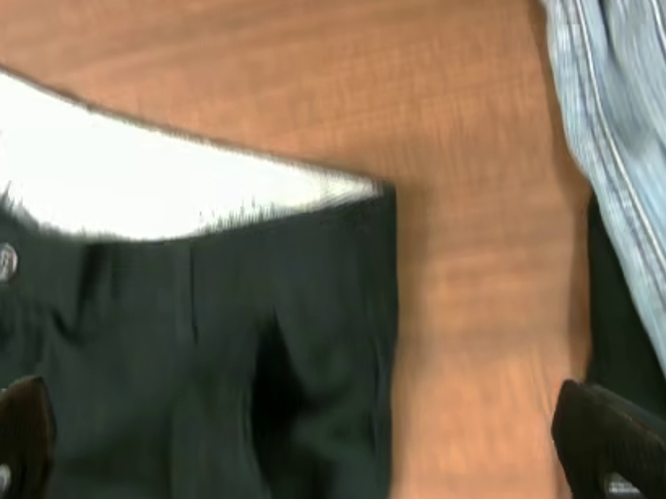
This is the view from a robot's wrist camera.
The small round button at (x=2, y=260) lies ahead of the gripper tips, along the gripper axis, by 17.8 cm.
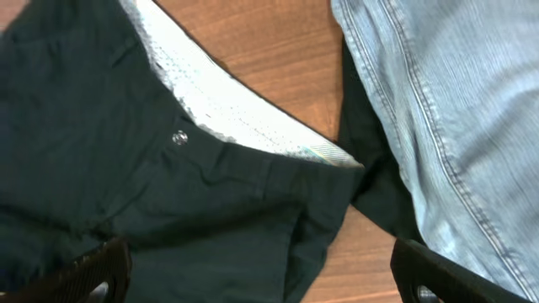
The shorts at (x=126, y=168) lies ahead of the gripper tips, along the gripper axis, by 22.3 cm.
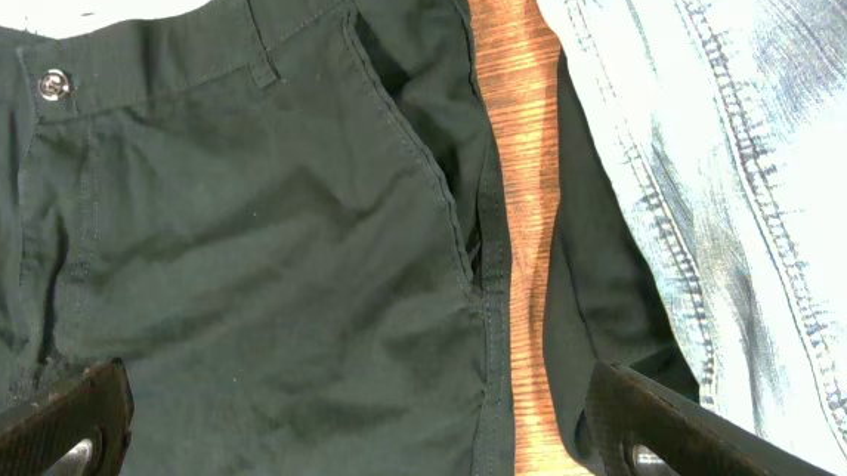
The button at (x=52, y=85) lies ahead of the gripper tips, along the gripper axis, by 18.3 cm.
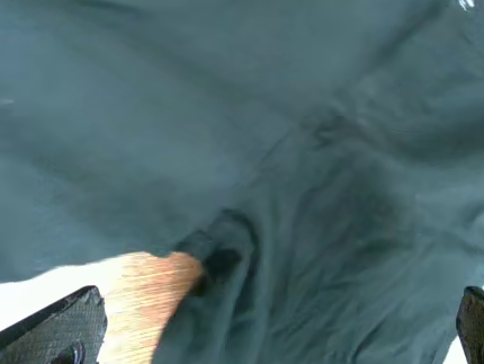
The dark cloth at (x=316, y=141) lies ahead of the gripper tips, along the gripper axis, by 17.1 cm.
